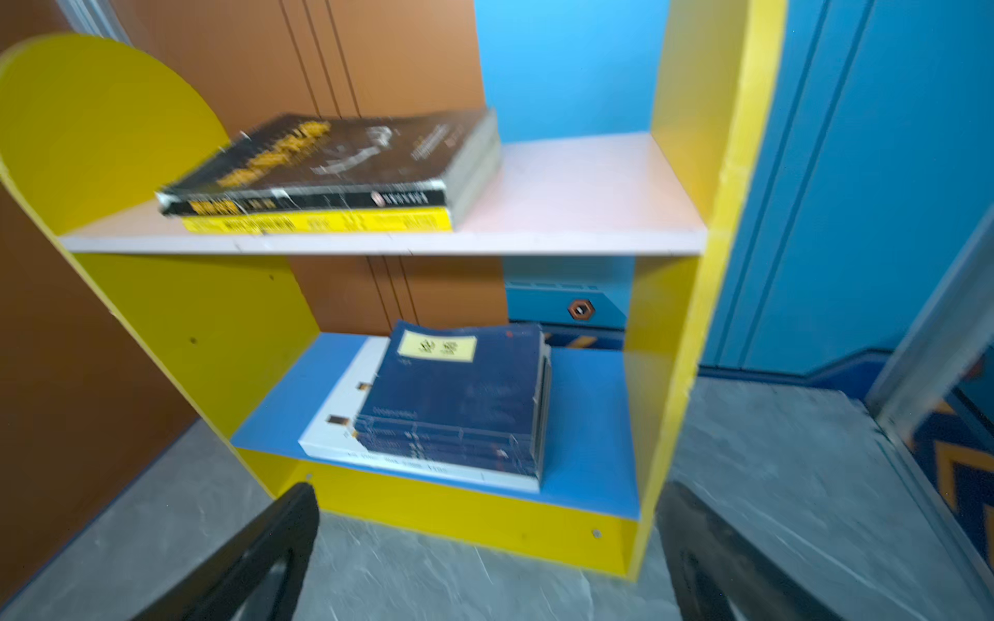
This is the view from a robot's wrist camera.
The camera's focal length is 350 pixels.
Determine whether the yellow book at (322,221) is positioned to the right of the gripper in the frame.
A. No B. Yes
A. No
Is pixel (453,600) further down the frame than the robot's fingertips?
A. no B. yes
B. yes
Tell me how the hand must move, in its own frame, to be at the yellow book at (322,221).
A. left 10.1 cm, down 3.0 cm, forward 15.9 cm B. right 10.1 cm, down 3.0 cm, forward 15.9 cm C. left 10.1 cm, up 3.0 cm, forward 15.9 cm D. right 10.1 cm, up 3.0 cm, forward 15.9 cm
C. left 10.1 cm, up 3.0 cm, forward 15.9 cm
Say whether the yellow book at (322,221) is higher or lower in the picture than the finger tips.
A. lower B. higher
B. higher
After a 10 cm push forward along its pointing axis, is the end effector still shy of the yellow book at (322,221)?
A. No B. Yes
B. Yes
